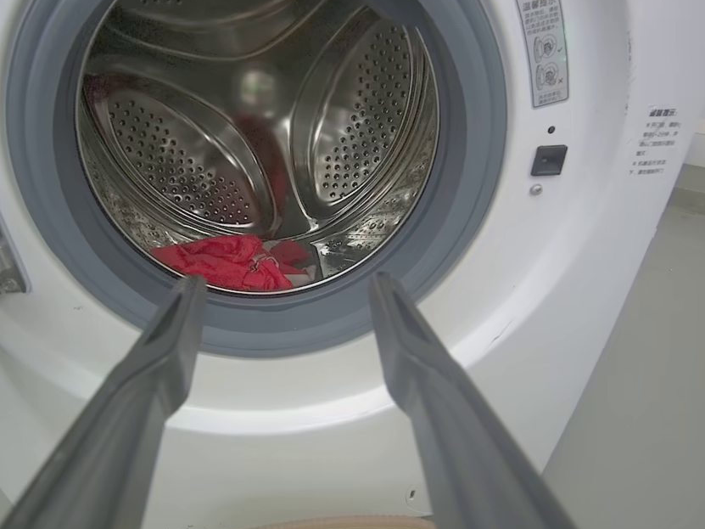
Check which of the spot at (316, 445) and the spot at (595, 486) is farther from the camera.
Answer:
the spot at (595, 486)
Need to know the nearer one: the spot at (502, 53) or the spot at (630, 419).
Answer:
the spot at (502, 53)
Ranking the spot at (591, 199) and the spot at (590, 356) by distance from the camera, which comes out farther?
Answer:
the spot at (590, 356)
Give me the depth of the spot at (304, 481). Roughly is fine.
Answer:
0.45m
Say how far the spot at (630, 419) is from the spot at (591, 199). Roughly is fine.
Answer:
0.55m
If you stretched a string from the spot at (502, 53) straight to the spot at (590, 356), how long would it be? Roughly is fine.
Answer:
0.29m
